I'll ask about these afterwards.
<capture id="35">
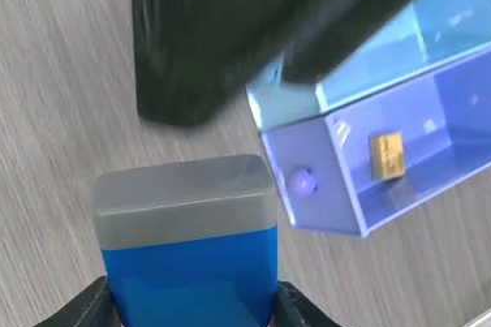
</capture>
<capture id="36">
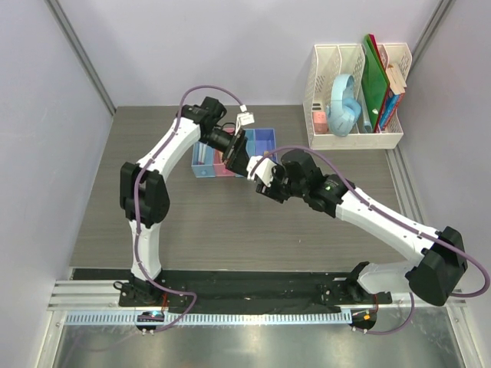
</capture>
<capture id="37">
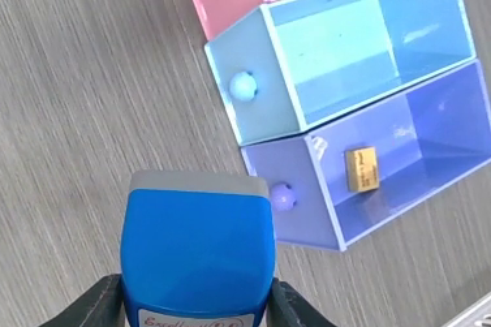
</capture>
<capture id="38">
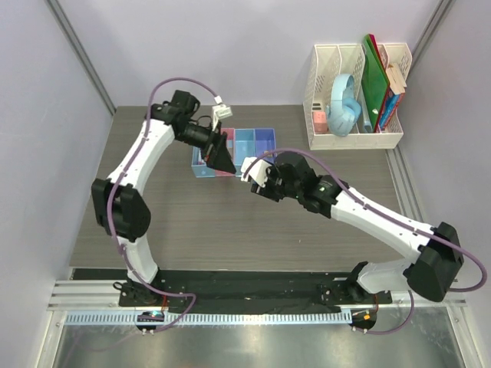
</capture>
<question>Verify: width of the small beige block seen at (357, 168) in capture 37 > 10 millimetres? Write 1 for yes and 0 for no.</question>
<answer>1</answer>
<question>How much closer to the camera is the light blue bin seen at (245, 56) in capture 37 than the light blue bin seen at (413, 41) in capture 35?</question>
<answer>85 millimetres</answer>
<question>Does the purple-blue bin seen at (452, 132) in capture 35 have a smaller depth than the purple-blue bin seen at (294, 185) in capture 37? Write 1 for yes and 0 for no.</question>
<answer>0</answer>
